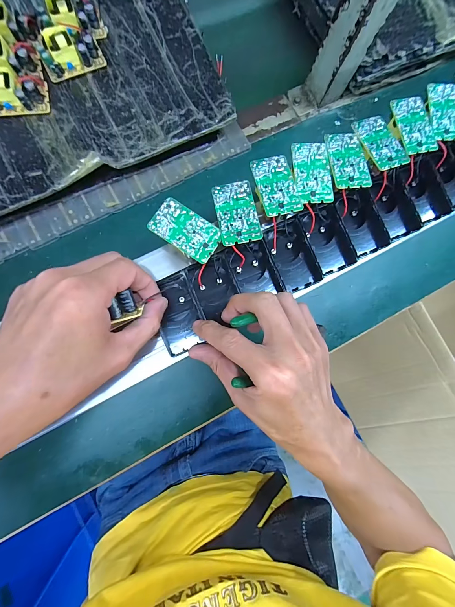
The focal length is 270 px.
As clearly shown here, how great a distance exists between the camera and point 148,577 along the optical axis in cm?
29.6

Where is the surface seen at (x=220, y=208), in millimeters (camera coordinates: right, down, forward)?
(-7, -90, 253)

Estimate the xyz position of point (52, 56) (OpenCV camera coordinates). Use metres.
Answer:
(-0.187, -0.264, 0.283)

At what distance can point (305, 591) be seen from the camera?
25.5cm

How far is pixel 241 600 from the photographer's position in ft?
0.797

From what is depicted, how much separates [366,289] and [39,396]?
1.193 feet

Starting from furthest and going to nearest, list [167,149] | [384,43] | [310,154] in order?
[384,43] → [167,149] → [310,154]

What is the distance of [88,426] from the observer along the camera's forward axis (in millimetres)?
309

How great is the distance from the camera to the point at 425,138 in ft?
0.919

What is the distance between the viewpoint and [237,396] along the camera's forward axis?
0.230 metres

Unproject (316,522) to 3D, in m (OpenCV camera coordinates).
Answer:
(0.129, 0.315, 0.383)

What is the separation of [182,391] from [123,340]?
0.492 feet

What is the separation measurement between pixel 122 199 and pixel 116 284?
0.189m

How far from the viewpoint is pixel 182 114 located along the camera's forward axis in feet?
1.006

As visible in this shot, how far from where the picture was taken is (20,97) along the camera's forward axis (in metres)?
0.277

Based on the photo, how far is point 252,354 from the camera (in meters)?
0.200

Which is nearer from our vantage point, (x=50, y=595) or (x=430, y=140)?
(x=430, y=140)

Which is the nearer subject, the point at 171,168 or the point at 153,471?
the point at 171,168

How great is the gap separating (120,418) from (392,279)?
39.1 centimetres

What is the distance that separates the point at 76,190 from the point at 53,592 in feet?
2.168

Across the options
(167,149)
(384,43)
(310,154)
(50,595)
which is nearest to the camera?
(310,154)

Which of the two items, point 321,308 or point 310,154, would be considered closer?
point 310,154

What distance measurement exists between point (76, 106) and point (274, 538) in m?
0.586
